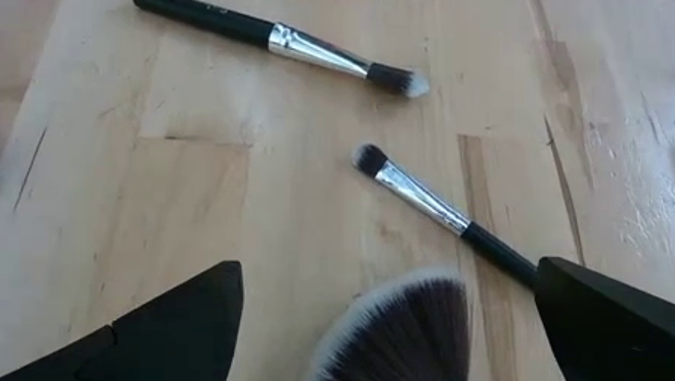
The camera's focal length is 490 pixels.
From the viewpoint of this photo, the spot at pixel 607,176 is 21.3 centimetres away.
Of the spot at pixel 565,11 and the spot at pixel 505,221, the one in front from the camera's view is the spot at pixel 505,221.
The spot at pixel 326,250 has a depth from the camera of 18.1 centimetres.
Of the spot at pixel 669,377 and the spot at pixel 14,173, the camera is closer to the spot at pixel 669,377.
From where the picture was taken, the spot at pixel 33,229 is about 17.3 centimetres away.
